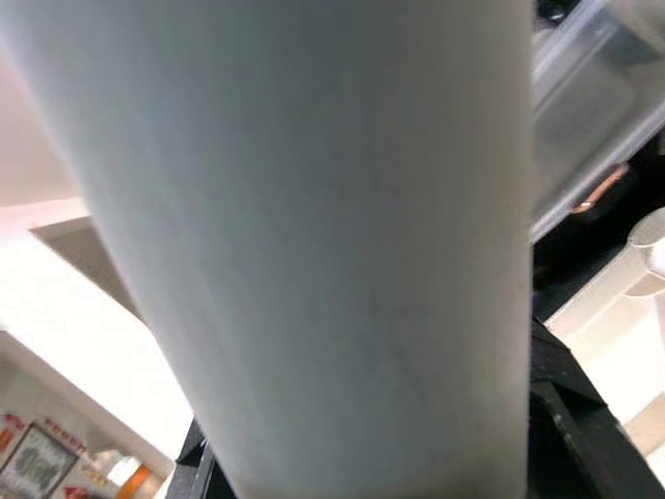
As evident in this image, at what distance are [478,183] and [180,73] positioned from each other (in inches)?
1.37

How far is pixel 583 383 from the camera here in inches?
2.64

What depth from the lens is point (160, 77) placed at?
4.3 cm

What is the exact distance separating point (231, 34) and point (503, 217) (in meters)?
0.038

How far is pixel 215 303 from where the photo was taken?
2.05 inches

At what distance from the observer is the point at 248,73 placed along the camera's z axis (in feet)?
0.136

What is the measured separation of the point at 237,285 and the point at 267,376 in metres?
0.014

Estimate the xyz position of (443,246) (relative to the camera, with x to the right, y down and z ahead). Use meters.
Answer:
(0.013, 0.000, 0.050)

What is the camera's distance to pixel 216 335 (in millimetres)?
54

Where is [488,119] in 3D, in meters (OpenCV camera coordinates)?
(0.018, -0.014, 0.048)

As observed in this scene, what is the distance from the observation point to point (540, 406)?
6.4cm

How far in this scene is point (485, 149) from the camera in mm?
49

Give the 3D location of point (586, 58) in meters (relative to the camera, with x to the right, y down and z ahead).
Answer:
(0.262, -0.190, 0.436)

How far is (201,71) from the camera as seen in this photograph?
0.042 meters

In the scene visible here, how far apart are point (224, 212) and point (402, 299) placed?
0.076ft

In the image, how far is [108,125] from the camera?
0.152 feet

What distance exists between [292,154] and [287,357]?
26mm

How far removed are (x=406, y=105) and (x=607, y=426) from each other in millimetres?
56
